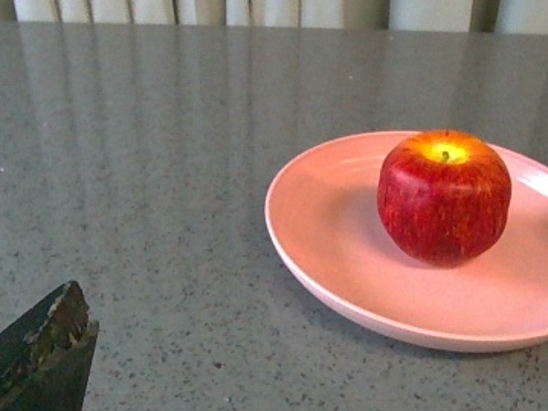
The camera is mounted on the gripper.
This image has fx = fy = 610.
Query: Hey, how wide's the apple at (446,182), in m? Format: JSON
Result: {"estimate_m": 0.068}
